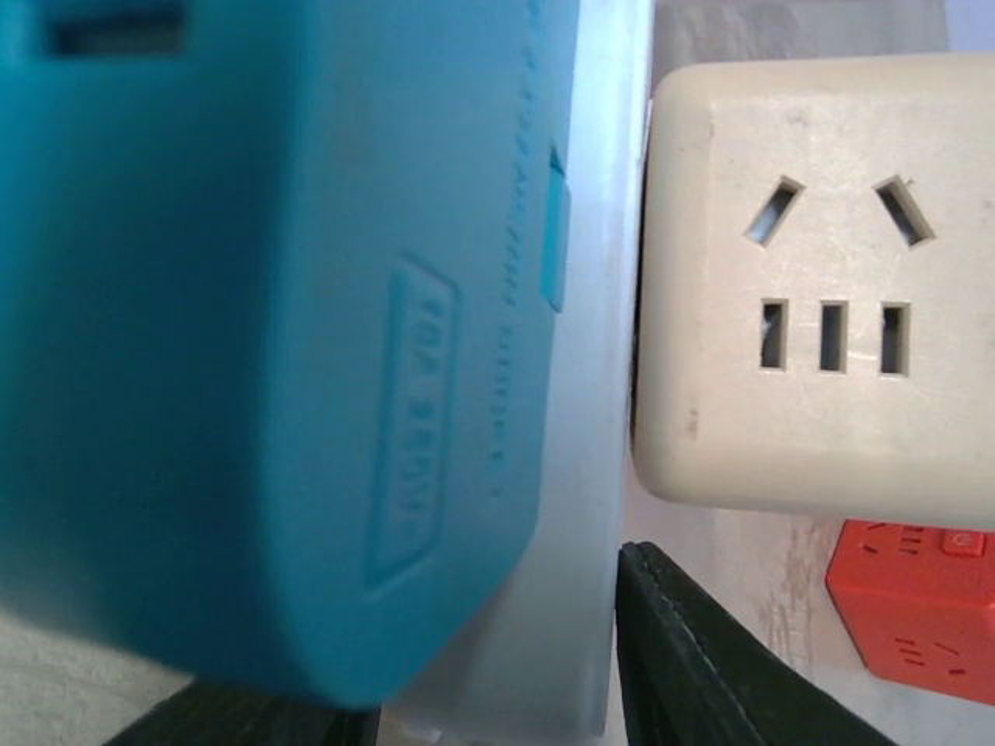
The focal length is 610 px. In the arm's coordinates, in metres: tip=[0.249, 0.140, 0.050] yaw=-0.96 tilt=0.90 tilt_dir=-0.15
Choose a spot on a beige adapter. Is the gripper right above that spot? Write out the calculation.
Beige adapter: pixel (816, 379)
Where the gripper would land: (501, 581)
Gap right in the image ≈ 0.005 m
Gap up in the image ≈ 0.027 m
Image right, in the arm's axes = (cos(yaw), sin(yaw)) = (cos(-0.96), sin(-0.96)) = (0.574, -0.819)
Image up, in the arm's axes = (-sin(yaw), cos(yaw)) = (0.819, 0.574)
Move = gap right * image right + gap up * image up = 0.005 * (0.574, -0.819) + 0.027 * (0.819, 0.574) = (0.025, 0.011) m
Goal = tip + move = (0.249, 0.140) + (0.025, 0.011) = (0.274, 0.151) m
Length of the move = sqrt(0.025^2 + 0.011^2) = 0.027 m
Lined up (within 0.02 m)? 0.027 >= 0.02, so no
